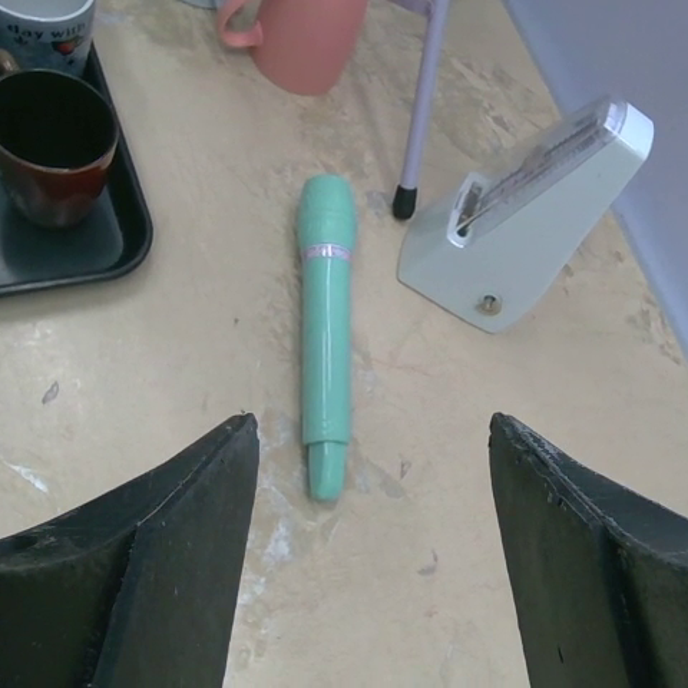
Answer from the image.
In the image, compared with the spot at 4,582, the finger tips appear higher.
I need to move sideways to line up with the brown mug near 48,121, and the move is 0.193 m left.
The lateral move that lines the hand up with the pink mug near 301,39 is 0.057 m left.
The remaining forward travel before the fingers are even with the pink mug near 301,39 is 0.427 m.
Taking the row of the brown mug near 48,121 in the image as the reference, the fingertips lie below it.
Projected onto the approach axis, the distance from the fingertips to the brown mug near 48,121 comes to 0.268 m.
